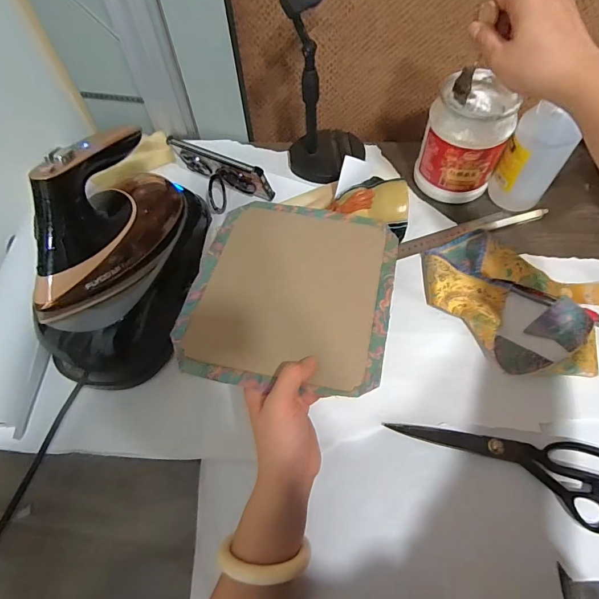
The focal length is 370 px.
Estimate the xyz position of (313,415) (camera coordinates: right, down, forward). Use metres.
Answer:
(0.017, 0.132, 0.417)

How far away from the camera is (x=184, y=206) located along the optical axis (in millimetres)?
514

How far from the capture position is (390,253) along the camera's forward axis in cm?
40.3

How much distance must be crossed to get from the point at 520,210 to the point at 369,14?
352 mm

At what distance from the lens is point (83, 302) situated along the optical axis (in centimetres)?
37.9

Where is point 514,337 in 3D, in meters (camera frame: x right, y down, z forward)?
(0.265, 0.047, 0.444)

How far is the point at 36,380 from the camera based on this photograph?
17.19 inches

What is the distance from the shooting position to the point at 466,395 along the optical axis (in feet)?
1.370

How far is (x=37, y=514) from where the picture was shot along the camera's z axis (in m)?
0.379

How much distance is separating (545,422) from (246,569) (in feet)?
1.116

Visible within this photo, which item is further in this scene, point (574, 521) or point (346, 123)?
point (346, 123)

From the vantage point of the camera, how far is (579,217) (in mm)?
503

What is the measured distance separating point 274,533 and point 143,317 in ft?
0.878

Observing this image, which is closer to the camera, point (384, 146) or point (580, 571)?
point (580, 571)

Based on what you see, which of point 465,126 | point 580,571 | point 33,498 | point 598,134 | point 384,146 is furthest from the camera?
point 384,146

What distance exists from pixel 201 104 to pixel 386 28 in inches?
11.95

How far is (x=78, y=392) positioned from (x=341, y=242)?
34.0 cm

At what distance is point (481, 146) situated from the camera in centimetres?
47.8

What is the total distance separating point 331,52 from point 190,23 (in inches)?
8.13

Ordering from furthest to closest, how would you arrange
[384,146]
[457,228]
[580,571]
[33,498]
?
[384,146], [457,228], [33,498], [580,571]

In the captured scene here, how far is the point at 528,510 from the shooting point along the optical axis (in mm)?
355

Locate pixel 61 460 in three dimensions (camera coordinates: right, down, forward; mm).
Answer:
(-251, 172, 399)

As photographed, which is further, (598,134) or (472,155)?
(472,155)
